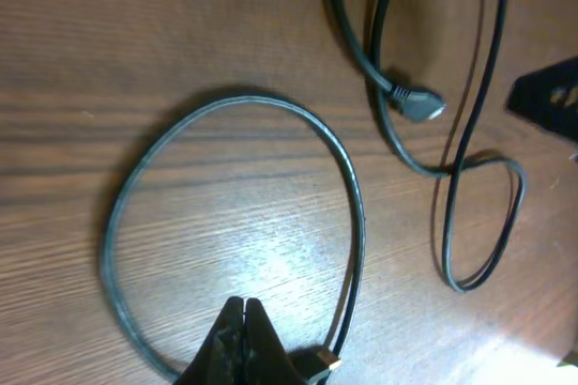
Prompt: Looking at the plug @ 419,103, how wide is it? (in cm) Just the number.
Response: 2.0

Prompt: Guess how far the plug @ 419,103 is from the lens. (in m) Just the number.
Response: 0.204

